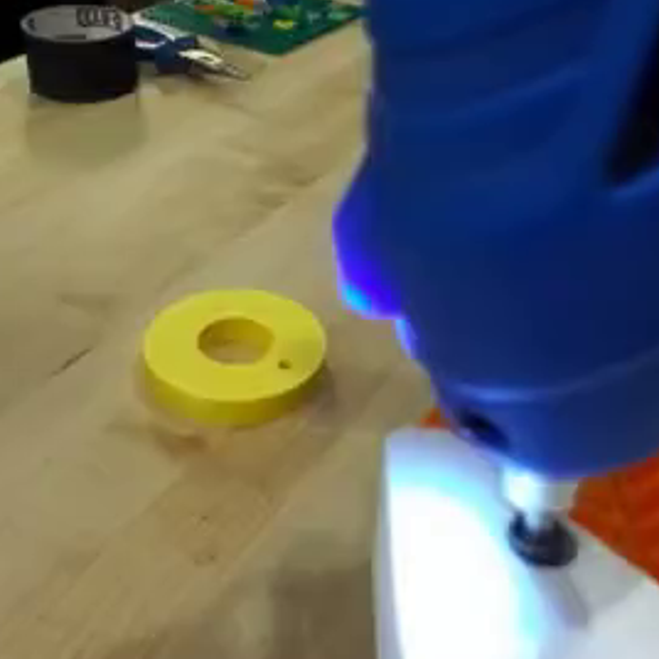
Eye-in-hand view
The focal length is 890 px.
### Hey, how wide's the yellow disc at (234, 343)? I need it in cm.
8.4

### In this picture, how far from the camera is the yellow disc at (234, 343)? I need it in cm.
45.1

